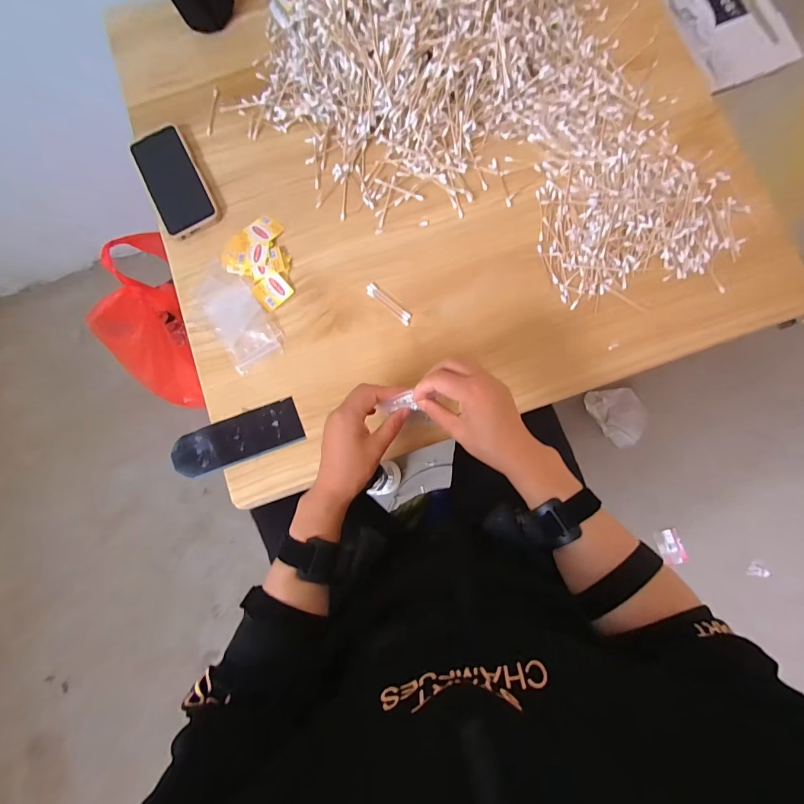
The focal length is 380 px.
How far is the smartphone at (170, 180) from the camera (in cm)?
53.4
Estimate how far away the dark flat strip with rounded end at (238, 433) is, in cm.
48.6
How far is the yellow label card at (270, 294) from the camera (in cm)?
50.8
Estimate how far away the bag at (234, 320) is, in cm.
50.5
